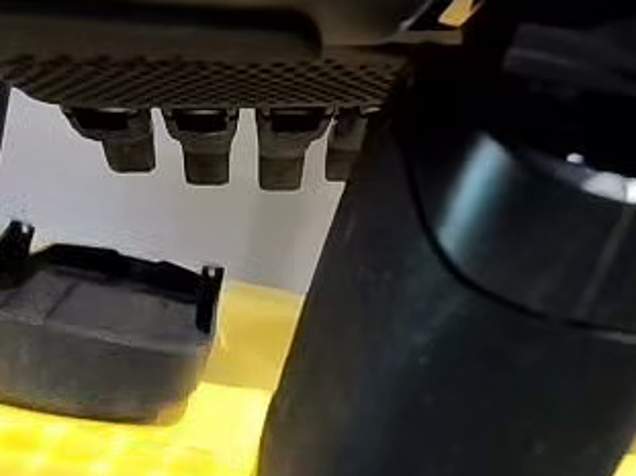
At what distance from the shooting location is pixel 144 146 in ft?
0.431

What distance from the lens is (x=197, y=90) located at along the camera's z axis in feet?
0.287

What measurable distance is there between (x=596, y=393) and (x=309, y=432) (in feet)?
0.112

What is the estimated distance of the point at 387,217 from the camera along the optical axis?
75mm

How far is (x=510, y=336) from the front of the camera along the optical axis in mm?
70

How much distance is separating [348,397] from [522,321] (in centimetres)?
2.3

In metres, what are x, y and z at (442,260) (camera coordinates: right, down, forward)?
(0.014, 0.002, 0.071)

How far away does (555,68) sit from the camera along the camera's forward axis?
0.064 m

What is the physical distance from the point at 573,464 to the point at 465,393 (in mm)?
13

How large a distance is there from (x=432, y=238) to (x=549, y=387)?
2.0 cm

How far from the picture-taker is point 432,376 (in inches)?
2.88

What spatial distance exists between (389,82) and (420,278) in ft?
0.084

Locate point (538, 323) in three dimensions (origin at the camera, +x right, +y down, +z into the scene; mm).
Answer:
(23, 9, 69)

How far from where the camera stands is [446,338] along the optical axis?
0.073 m

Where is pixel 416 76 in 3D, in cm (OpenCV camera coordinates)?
(1.1, -1.8, 7.2)

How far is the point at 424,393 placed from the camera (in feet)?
0.241

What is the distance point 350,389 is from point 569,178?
0.115 feet

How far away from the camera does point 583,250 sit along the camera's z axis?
0.221ft
